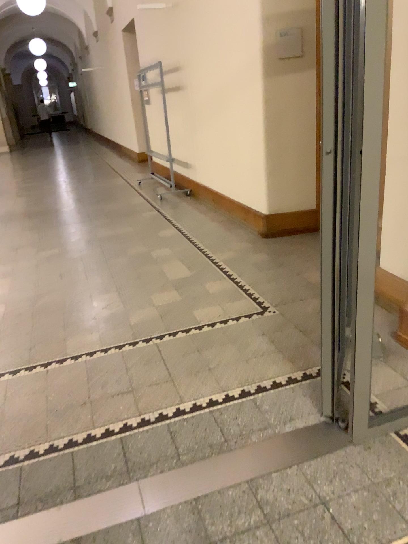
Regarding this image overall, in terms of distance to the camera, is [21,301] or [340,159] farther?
[21,301]

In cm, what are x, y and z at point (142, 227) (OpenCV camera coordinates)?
(-66, -42, 491)

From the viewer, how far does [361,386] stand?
167 cm

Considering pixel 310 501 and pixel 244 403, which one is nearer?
pixel 310 501

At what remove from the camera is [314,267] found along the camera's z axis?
11.3ft

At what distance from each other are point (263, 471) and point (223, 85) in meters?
3.96

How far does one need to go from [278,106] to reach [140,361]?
2588mm

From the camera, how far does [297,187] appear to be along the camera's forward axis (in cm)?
418

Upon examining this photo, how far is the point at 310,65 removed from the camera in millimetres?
3838

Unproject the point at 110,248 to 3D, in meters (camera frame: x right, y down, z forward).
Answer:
(-0.89, -0.17, 4.33)

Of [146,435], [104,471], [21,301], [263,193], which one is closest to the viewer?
[104,471]

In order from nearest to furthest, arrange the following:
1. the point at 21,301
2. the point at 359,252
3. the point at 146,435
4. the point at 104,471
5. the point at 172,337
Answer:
1. the point at 359,252
2. the point at 104,471
3. the point at 146,435
4. the point at 172,337
5. the point at 21,301

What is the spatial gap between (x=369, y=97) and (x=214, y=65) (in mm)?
3664

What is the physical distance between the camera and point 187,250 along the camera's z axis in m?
4.10

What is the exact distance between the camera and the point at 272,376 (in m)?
2.21

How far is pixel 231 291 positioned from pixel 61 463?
5.63ft

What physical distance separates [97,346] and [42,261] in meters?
1.81

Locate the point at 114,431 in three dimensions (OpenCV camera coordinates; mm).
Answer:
(-377, 706, 1931)

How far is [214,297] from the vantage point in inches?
123

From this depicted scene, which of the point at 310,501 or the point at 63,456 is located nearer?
the point at 310,501

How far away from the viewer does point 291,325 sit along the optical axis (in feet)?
8.70

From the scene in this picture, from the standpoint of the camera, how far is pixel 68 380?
2.34m

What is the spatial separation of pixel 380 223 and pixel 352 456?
875 millimetres
